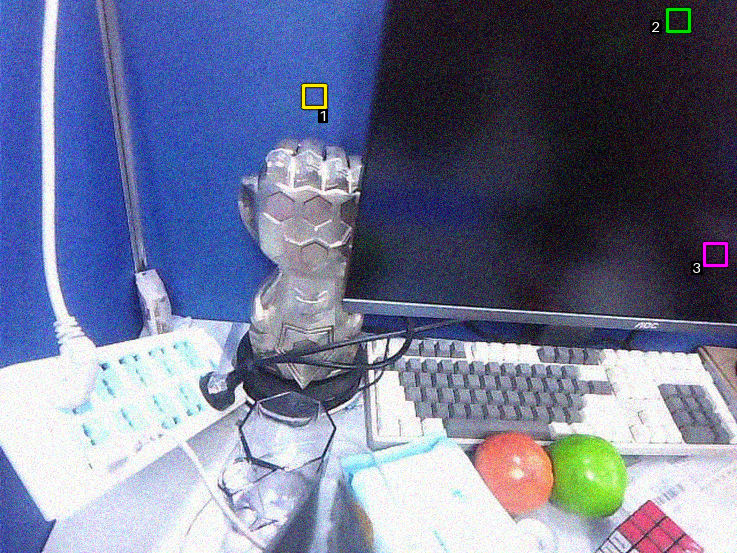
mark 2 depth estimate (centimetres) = 34.3
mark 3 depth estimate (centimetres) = 46.9
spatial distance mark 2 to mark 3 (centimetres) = 22.0
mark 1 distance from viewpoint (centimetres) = 51.3
